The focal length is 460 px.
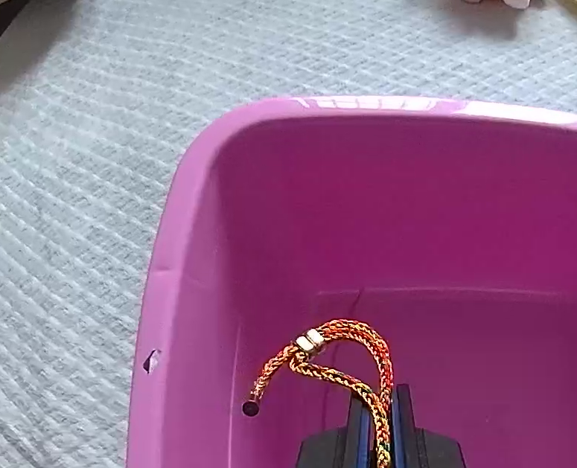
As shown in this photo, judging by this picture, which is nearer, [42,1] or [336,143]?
[336,143]

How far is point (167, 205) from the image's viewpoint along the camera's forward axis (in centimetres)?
17.9

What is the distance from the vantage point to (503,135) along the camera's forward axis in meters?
0.17

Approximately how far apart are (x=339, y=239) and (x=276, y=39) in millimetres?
287

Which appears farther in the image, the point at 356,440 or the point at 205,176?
the point at 205,176

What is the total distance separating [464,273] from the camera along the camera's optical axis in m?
0.30

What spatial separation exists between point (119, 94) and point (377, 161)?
14.55 inches

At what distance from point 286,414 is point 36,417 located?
236 millimetres

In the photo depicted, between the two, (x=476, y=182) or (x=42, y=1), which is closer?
(x=476, y=182)

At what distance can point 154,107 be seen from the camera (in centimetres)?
44.5

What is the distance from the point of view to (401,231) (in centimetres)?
25.5

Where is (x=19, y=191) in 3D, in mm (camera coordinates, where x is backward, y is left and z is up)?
(-437, 297, 53)

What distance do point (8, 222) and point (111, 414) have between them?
0.782 ft

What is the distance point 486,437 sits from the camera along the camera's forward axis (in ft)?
0.92

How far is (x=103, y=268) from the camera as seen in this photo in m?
0.38

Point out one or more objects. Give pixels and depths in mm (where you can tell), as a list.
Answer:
- braided bracelet (350,351)
- purple bin (201,202): 180 mm

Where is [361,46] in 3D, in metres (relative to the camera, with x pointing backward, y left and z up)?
(-0.438, -0.067, 0.194)

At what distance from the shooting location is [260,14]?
0.48 m
